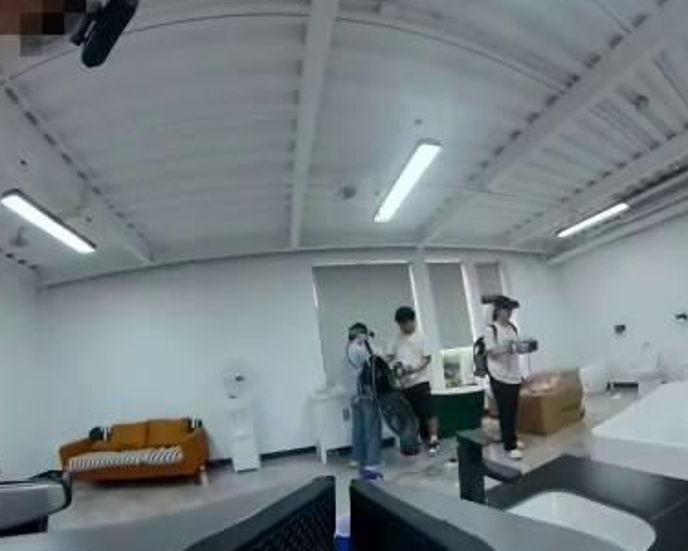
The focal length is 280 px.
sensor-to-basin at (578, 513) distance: 0.36 metres
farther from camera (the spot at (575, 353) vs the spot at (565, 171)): the spot at (575, 353)
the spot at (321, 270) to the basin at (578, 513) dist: 3.67 metres
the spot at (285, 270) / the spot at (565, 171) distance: 3.63 metres
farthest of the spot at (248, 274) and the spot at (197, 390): the spot at (248, 274)
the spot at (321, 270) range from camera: 3.88 metres
